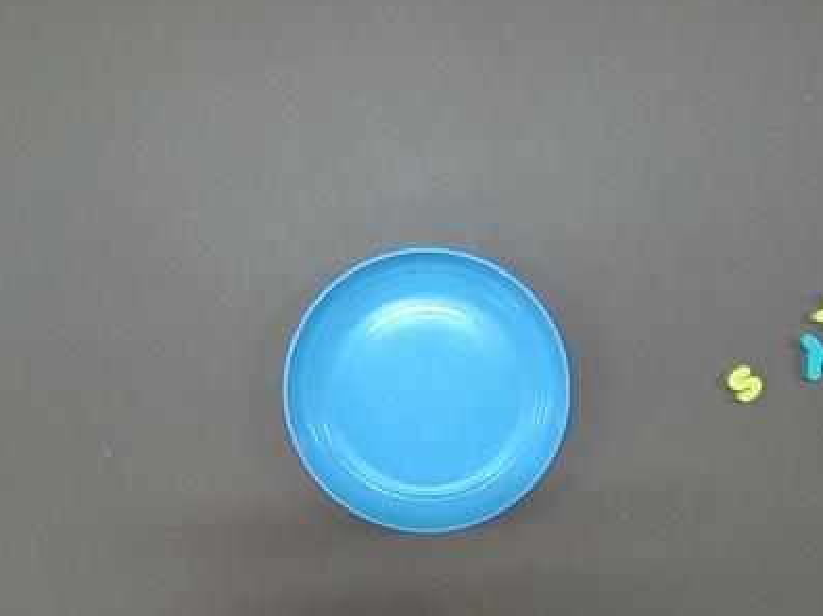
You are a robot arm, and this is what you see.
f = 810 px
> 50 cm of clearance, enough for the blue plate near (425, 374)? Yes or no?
yes
